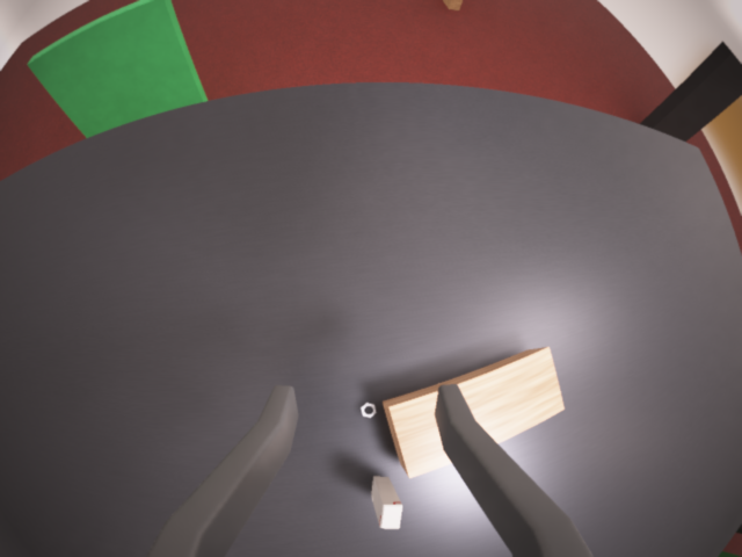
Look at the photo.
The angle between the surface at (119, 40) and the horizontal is 90°.
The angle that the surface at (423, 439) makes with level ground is 0°.
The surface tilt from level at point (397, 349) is 0°.
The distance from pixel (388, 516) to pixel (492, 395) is 10.6 cm.
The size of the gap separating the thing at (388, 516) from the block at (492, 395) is 1.3 cm.
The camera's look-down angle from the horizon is 74°.
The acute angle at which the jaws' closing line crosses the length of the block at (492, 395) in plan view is 15°.
